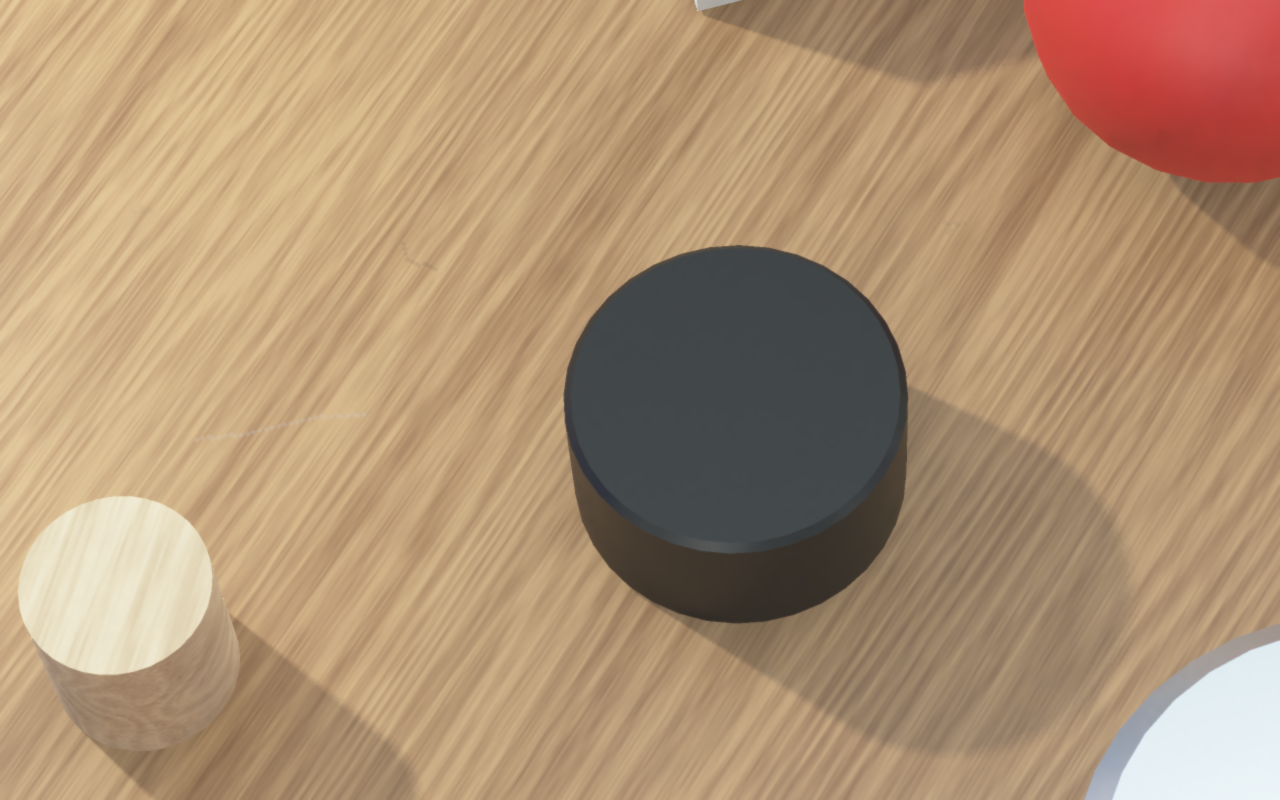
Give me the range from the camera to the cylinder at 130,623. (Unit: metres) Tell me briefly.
0.596 m.

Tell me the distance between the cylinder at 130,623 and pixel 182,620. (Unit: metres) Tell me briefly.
It's about 0.008 m.

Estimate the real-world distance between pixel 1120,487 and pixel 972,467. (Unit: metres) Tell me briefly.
About 0.023 m.

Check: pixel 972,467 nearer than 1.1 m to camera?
Yes

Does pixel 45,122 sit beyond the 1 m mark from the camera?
No

